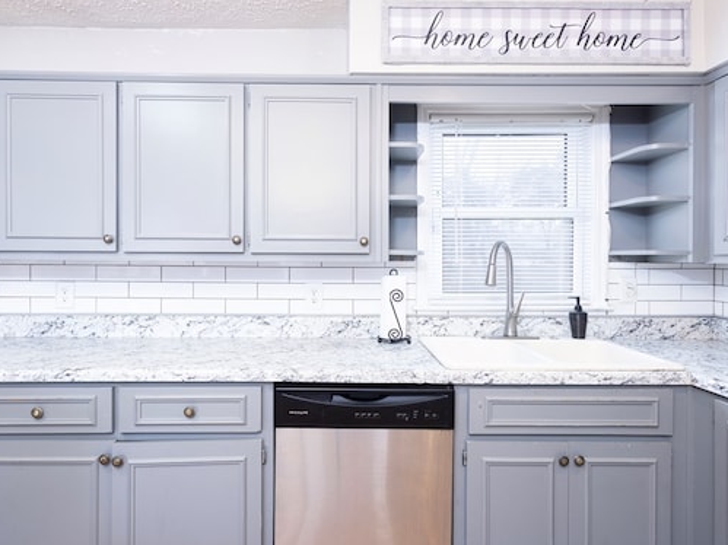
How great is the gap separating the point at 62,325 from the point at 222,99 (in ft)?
4.08

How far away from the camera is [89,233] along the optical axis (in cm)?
182

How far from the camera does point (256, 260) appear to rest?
188 cm

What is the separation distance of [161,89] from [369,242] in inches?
39.7

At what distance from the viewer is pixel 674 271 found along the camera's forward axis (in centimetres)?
227

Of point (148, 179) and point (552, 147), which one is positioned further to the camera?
point (552, 147)

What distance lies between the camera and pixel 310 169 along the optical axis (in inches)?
73.0

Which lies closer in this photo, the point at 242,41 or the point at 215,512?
the point at 215,512

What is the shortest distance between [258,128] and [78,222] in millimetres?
795

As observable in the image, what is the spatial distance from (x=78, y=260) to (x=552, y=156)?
2.12 meters

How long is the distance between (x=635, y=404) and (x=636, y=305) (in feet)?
2.64

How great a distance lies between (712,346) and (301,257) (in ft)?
5.86

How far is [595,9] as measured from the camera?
186 cm

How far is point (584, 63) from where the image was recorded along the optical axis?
6.11ft

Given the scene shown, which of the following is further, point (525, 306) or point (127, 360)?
point (525, 306)

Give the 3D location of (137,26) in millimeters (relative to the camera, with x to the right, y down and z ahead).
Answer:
(-1044, -1135, 2137)

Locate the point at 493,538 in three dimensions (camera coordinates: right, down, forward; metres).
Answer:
(0.42, 0.87, 1.60)

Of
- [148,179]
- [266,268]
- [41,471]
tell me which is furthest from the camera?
[266,268]

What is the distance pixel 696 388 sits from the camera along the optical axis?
1606mm

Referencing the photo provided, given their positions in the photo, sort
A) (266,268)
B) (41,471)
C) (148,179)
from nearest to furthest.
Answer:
(41,471) → (148,179) → (266,268)

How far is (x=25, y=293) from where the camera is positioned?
211 cm

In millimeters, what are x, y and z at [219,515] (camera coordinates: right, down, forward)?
(-479, 801, 1573)

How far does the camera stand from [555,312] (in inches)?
88.4
